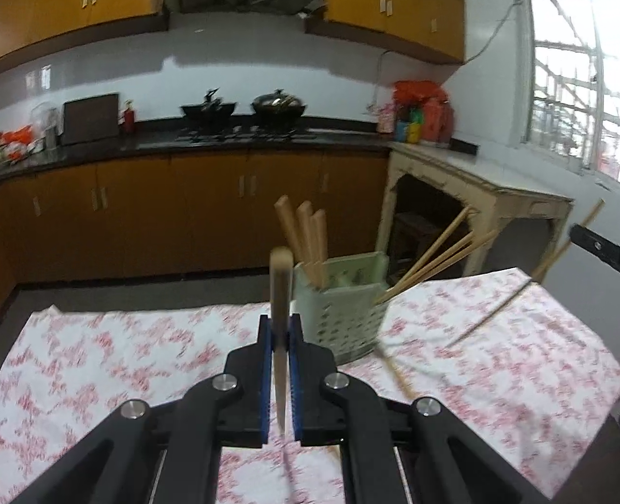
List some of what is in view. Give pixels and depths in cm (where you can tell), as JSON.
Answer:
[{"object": "tabletop", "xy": [126, 362], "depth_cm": 34.9}, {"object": "pale green perforated utensil holder", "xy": [346, 309], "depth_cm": 35.4}, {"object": "chopstick", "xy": [281, 318]}]

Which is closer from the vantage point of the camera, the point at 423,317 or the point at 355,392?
the point at 355,392

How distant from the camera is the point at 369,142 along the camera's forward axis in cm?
159.6

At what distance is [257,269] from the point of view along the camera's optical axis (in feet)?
5.614

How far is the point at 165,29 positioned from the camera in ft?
4.186

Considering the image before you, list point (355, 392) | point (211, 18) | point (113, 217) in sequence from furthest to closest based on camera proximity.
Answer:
1. point (211, 18)
2. point (113, 217)
3. point (355, 392)

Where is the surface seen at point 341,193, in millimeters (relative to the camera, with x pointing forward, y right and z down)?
(1615, 179, -324)

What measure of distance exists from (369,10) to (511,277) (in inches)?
63.85

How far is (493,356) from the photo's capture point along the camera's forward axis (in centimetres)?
43.8

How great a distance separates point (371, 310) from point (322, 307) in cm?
7.5

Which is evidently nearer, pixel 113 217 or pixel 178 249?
pixel 113 217

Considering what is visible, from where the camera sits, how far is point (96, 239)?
1.260 meters

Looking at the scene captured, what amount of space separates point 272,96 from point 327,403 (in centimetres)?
166.8

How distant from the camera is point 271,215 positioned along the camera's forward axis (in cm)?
154.9

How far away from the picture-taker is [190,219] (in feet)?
4.608

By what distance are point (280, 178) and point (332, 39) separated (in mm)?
1157

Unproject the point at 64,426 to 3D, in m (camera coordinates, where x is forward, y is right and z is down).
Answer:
(0.225, -0.299, 0.223)

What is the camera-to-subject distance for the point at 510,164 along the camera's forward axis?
1.532 metres
